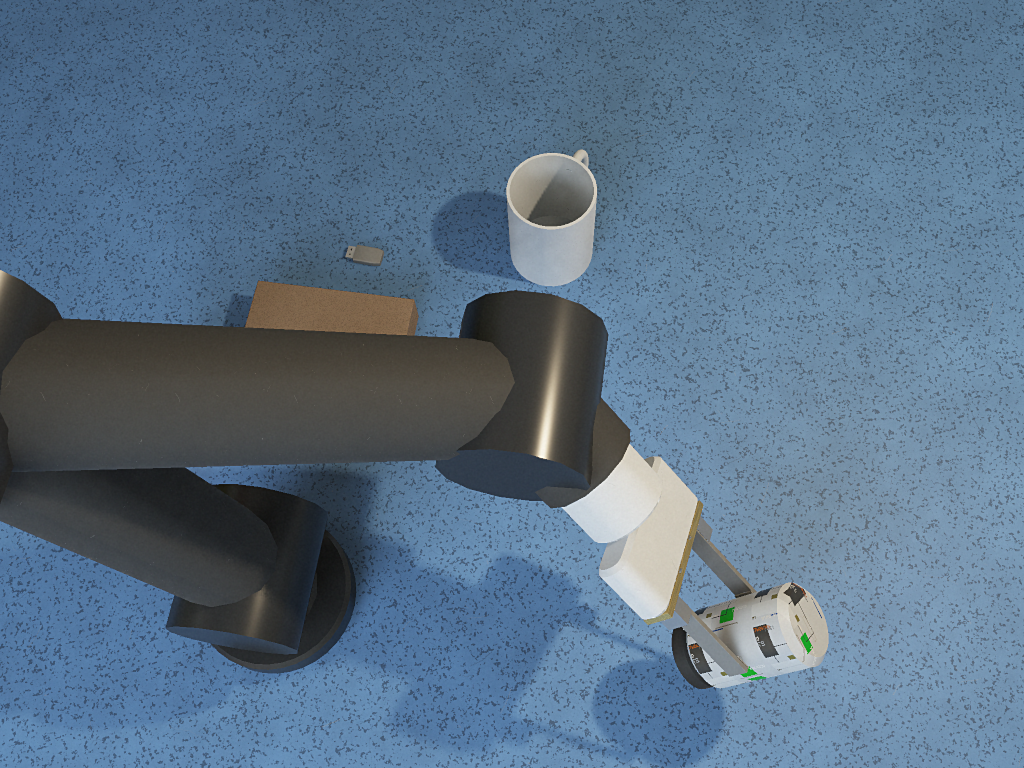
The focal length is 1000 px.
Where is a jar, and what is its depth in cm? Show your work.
Location: (756, 637)
Opposite edges: (675, 661), (824, 617)
Apparent size = √((824 − 675)² + (661 − 617)²) = 155 px
Real size ≈ 12.2 cm
Distance from the camera = focal length × real size / apparent size = 1000 × 12.2 / 155 = 78.7 cm
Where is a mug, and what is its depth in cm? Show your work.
Location: (552, 204)
Opposite edges: (549, 153), (558, 285)
Apparent size = √((558 − 549)² + (285 − 153)²) = 132 px
Real size ≈ 13.6 cm
Distance from the camera = focal length × real size / apparent size = 1000 × 13.6 / 132 = 103.0 cm
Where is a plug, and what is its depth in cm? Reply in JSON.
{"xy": [365, 255], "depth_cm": 107.2}
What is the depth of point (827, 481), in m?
0.96
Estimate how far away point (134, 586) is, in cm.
94.7
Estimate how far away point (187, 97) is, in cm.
117.3
